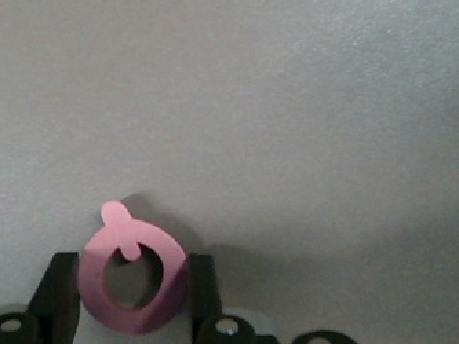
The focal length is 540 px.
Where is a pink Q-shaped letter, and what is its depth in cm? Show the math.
Position in the image: (123, 234)
Opposite edges: (111, 328), (155, 225)
Size in pixels = sqrt((155 - 111)**2 + (328 - 225)**2) = 112 px
Actual size ~ 3.2 cm
Depth = focal length * actual size / size in pixels = 540 * 3.2 / 112 = 15.4 cm
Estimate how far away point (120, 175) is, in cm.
17.1
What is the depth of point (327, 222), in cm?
16.1
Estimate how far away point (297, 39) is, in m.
0.17
